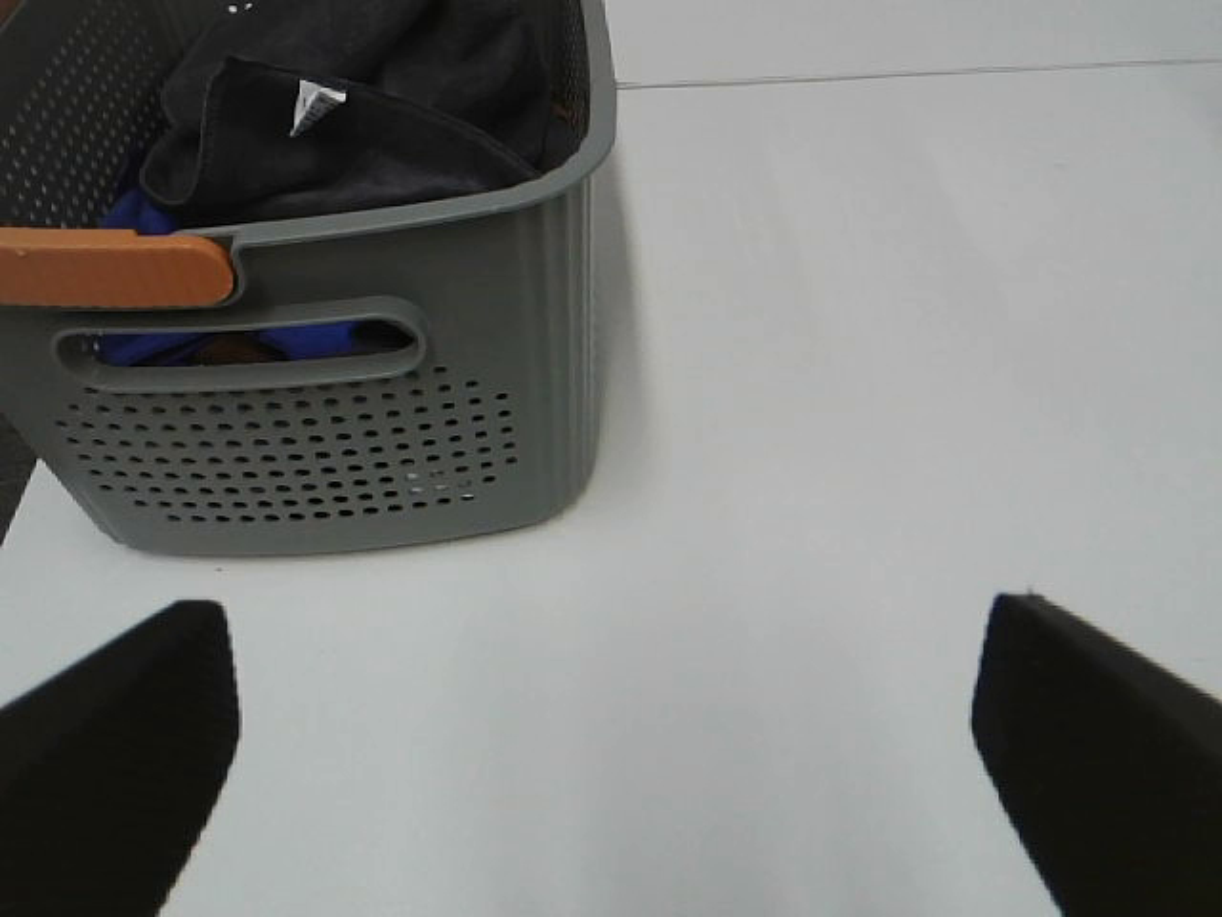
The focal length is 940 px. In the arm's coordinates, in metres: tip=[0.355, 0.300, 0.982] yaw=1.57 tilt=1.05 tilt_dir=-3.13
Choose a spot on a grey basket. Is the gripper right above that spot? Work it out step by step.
Grey basket: pixel (327, 461)
Going straight down, the gripper lands: below the picture
Error right in the picture ≈ -0.108 m
Error up in the picture ≈ 0.169 m
Picture right, in the arm's axes = (cos(yaw), sin(yaw)) = (cos(1.57), sin(1.57)) = (0.001, 1.000)
Picture up, in the arm's axes = (-sin(yaw), cos(yaw)) = (-1.000, 0.001)
Move = error right × picture right + error up × picture up = -0.108 × (0.001, 1.000) + 0.169 × (-1.000, 0.001) = (-0.169, -0.108) m
Target = tip + move = (0.355, 0.300) + (-0.169, -0.108) = (0.186, 0.192) m
Distance to move = √((-0.169)² + (-0.108)²) = 0.201 m
Lined up (within 0.02 m)? 0.201 ≥ 0.02, so no
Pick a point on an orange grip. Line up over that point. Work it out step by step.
Orange grip: pixel (115, 268)
Going straight down, the gripper lands: below the picture
Error right in the picture ≈ -0.143 m
Error up in the picture ≈ 0.159 m
Picture right, in the arm's axes = (cos(yaw), sin(yaw)) = (cos(1.57), sin(1.57)) = (0.001, 1.000)
Picture up, in the arm's axes = (-sin(yaw), cos(yaw)) = (-1.000, 0.001)
Move = error right × picture right + error up × picture up = -0.143 × (0.001, 1.000) + 0.159 × (-1.000, 0.001) = (-0.159, -0.143) m
Target = tip + move = (0.355, 0.300) + (-0.159, -0.143) = (0.196, 0.157) m
Distance to move = √((-0.159)² + (-0.143)²) = 0.214 m
Lined up before the move (within 0.02 m)? 0.214 ≥ 0.02, so no
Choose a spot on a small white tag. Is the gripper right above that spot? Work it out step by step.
Small white tag: pixel (310, 106)
Going straight down, the gripper lands: below the picture
Error right in the picture ≈ -0.138 m
Error up in the picture ≈ 0.345 m
Picture right, in the arm's axes = (cos(yaw), sin(yaw)) = (cos(1.57), sin(1.57)) = (0.001, 1.000)
Picture up, in the arm's axes = (-sin(yaw), cos(yaw)) = (-1.000, 0.001)
Move = error right × picture right + error up × picture up = -0.138 × (0.001, 1.000) + 0.345 × (-1.000, 0.001) = (-0.345, -0.138) m
Target = tip + move = (0.355, 0.300) + (-0.345, -0.138) = (0.010, 0.162) m
Distance to move = √((-0.345)² + (-0.138)²) = 0.372 m
Lined up (within 0.02 m)? 0.372 ≥ 0.02, so no
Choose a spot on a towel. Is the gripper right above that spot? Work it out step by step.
Towel: pixel (365, 106)
Going straight down, the gripper lands: below the picture
Error right in the picture ≈ -0.118 m
Error up in the picture ≈ 0.364 m
Picture right, in the arm's axes = (cos(yaw), sin(yaw)) = (cos(1.57), sin(1.57)) = (0.001, 1.000)
Picture up, in the arm's axes = (-sin(yaw), cos(yaw)) = (-1.000, 0.001)
Move = error right × picture right + error up × picture up = -0.118 × (0.001, 1.000) + 0.364 × (-1.000, 0.001) = (-0.364, -0.118) m
Target = tip + move = (0.355, 0.300) + (-0.364, -0.118) = (-0.009, 0.182) m
Distance to move = √((-0.364)² + (-0.118)²) = 0.383 m
Lined up (within 0.02 m)? 0.383 ≥ 0.02, so no
